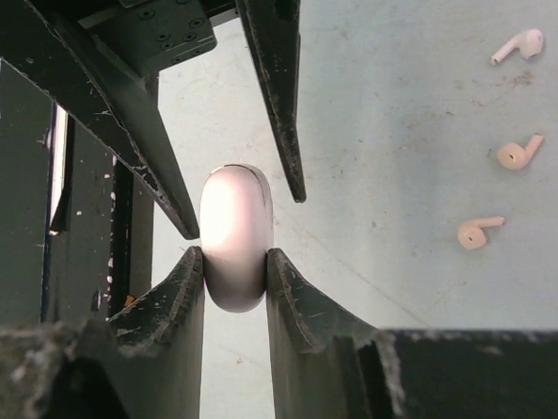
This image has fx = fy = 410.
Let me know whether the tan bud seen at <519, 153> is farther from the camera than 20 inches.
No
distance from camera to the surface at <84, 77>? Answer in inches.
4.8 inches
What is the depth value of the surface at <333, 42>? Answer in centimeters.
30.9 centimeters
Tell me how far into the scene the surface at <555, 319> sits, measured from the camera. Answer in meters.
0.275 meters
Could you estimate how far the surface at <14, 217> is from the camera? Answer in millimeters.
323 millimeters
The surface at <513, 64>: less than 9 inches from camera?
No
